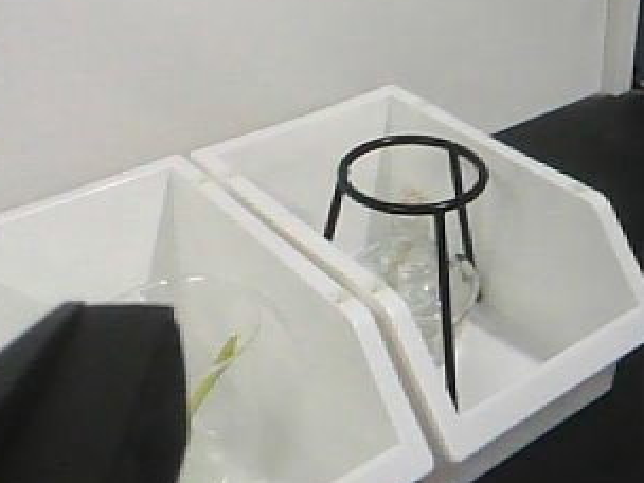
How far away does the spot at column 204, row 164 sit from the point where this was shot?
611 mm
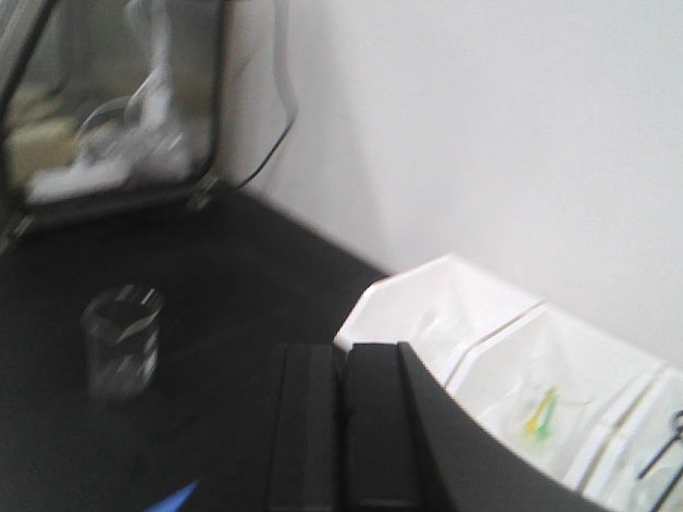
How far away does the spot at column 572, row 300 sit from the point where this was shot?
762 mm
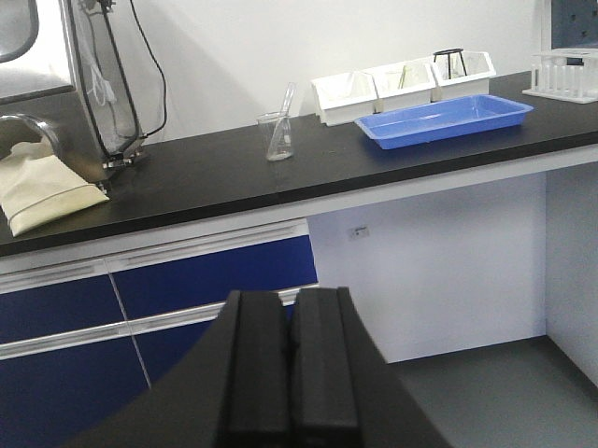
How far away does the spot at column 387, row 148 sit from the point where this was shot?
951 mm
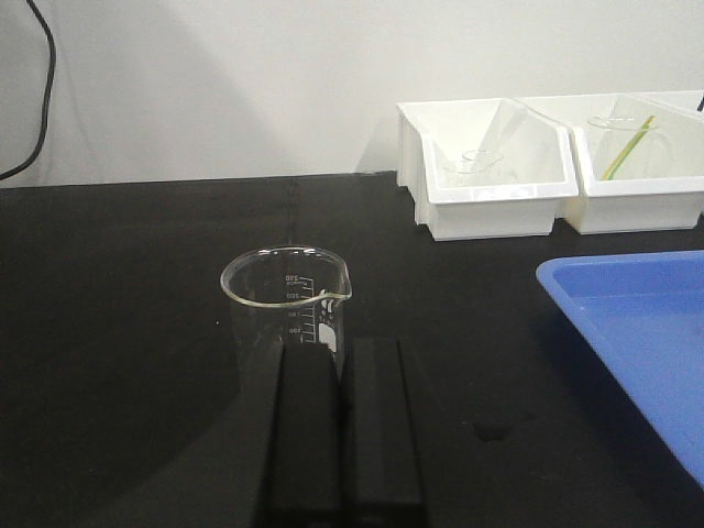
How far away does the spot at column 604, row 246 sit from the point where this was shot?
572 mm
